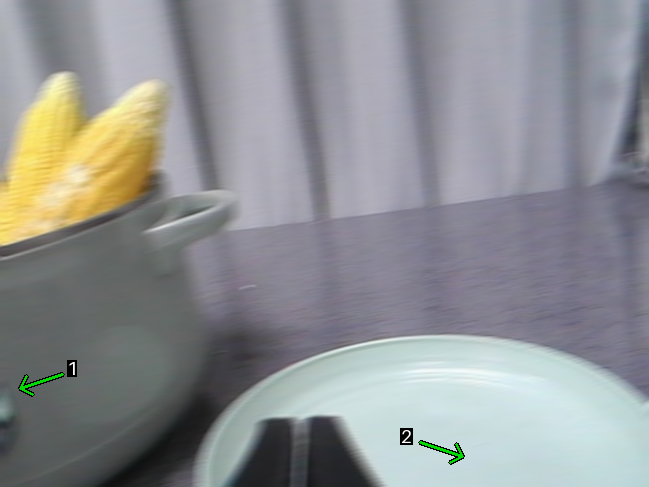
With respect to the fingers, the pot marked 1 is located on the left.
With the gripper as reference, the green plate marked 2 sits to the right.
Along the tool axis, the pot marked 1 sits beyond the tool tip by 14.4 cm.
